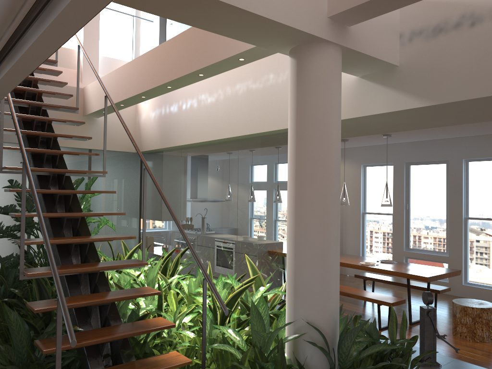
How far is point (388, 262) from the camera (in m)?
6.30
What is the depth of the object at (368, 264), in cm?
607.9
